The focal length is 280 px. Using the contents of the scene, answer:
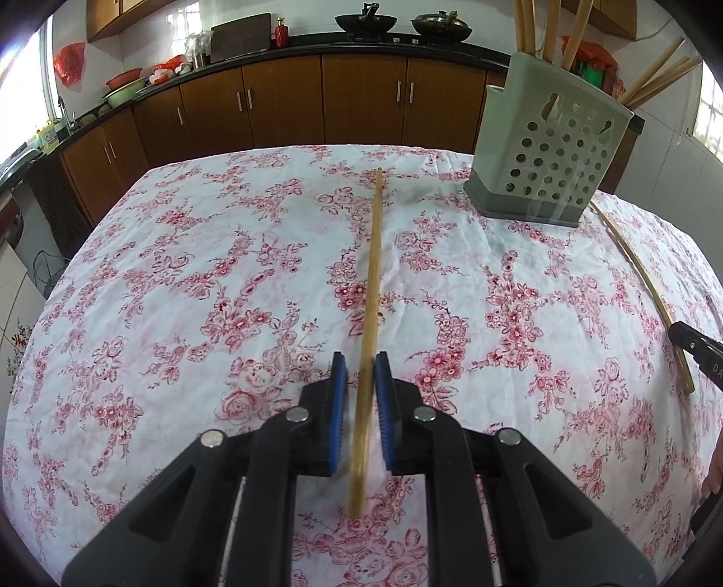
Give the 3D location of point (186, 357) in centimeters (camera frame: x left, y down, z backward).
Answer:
(9.4, 3.4, -12.6)

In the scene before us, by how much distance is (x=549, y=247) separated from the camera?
0.191m

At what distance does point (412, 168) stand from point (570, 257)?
0.174 metres

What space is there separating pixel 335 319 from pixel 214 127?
1.473 metres

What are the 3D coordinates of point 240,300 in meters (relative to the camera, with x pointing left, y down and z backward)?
(0.069, 0.003, -0.152)

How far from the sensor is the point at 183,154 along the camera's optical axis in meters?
1.184

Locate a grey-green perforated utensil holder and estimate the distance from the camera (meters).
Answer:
[551, 167], 0.167 meters

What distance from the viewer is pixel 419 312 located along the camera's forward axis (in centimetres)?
14.8

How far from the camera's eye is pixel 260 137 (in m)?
1.162

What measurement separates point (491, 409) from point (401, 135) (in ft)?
4.390

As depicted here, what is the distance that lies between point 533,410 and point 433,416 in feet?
0.250

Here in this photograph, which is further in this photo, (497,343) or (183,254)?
(183,254)

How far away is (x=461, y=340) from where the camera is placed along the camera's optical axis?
0.452 ft

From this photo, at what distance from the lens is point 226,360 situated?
12.7 cm

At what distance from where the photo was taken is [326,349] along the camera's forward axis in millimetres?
134

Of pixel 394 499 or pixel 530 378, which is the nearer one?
pixel 394 499

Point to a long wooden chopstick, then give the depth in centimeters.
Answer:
(373, 271), 16.2 centimeters

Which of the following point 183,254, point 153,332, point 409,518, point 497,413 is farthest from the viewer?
point 183,254

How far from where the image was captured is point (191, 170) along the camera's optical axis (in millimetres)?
270
